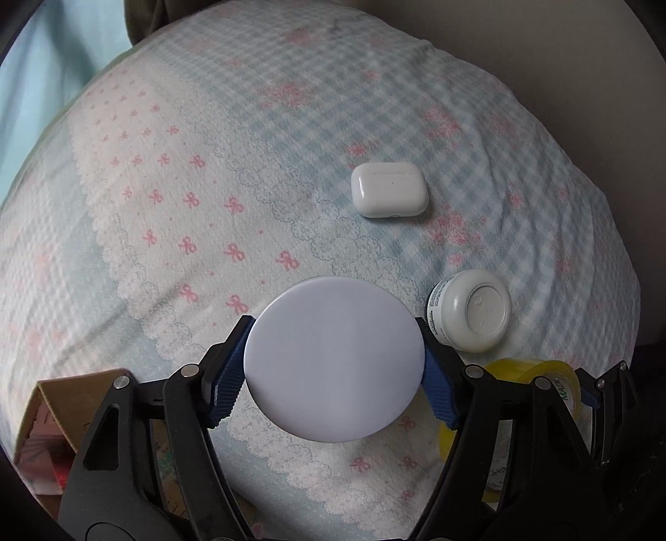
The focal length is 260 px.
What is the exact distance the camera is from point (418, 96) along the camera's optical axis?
0.783 ft

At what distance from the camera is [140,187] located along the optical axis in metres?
0.170

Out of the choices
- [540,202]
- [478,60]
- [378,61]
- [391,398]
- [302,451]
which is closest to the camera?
[391,398]

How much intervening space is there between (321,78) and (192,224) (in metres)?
0.209

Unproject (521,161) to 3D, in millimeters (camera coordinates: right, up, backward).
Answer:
(225, 115, -228)

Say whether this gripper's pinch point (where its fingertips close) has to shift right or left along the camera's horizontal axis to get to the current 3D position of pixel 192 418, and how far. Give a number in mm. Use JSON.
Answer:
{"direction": "left", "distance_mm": 38}

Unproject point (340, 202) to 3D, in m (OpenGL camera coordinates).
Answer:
(0.006, 0.041, -0.187)

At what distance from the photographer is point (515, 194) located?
0.212m

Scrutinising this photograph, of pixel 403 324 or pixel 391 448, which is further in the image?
pixel 391 448

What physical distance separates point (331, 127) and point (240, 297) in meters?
0.165

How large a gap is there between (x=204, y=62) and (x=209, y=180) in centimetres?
21.2

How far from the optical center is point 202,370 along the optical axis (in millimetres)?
74

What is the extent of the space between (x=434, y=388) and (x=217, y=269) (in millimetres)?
145

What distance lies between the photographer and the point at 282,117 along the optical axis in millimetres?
208

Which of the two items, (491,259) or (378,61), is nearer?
(491,259)

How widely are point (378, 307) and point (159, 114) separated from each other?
28.6cm

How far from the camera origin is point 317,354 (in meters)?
0.090

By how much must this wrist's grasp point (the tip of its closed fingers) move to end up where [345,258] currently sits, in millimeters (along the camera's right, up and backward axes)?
(9, 34, -46)

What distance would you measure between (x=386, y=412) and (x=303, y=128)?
0.218 m

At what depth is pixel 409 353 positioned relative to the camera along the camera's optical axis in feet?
0.301

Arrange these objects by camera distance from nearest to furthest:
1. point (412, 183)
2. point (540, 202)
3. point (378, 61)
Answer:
point (412, 183), point (540, 202), point (378, 61)

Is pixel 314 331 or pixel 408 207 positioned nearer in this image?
pixel 314 331

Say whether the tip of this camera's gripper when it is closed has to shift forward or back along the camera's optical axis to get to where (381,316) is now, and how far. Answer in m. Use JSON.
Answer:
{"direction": "back", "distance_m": 0.036}

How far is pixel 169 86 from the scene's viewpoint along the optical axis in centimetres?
21.2

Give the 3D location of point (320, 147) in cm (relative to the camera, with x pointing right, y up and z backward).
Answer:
(-1.0, 9.3, -20.2)

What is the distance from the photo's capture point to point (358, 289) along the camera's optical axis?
0.096 meters

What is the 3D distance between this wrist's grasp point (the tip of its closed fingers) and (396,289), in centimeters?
6.4
